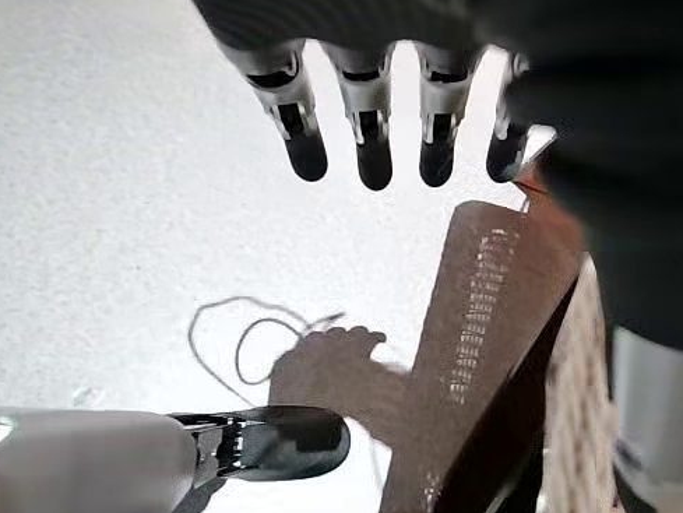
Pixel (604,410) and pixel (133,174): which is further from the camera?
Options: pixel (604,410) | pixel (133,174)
pixel (133,174)

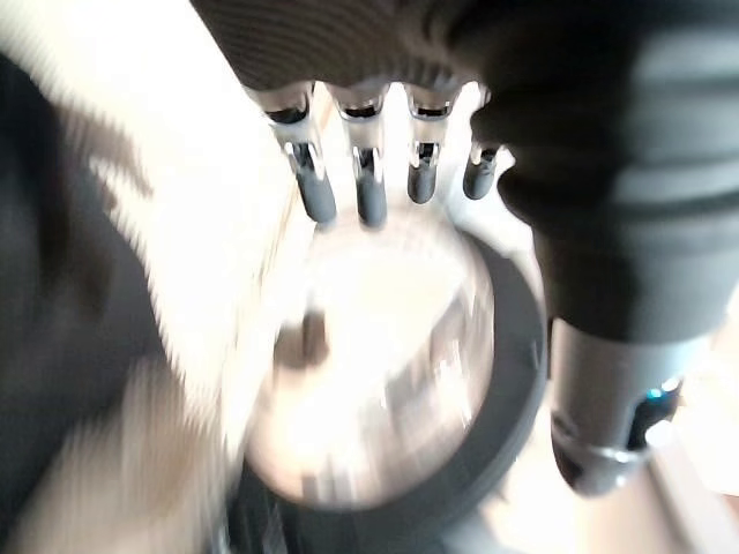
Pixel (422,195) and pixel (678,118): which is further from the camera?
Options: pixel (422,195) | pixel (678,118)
pixel (422,195)

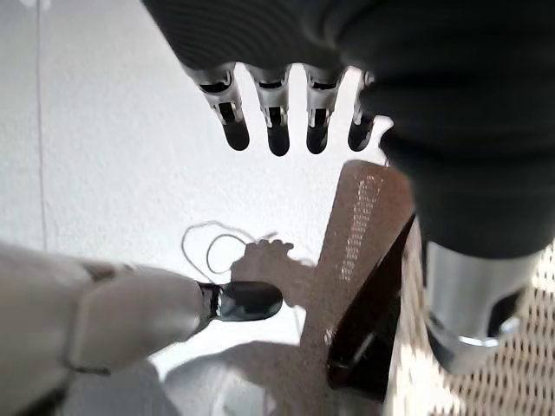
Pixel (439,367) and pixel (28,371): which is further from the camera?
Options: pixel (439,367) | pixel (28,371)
pixel (439,367)

